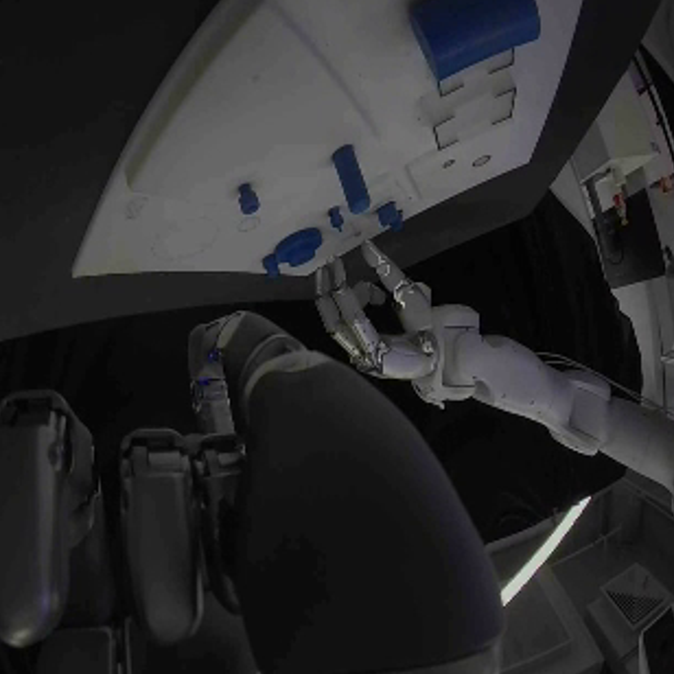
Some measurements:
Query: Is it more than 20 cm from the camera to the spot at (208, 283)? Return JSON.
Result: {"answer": true}
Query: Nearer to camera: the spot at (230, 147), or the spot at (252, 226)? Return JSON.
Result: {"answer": "spot at (230, 147)"}
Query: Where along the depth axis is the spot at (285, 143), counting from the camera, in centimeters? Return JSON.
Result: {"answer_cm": 16.8}
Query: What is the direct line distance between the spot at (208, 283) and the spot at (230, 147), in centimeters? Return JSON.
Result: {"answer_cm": 24.5}
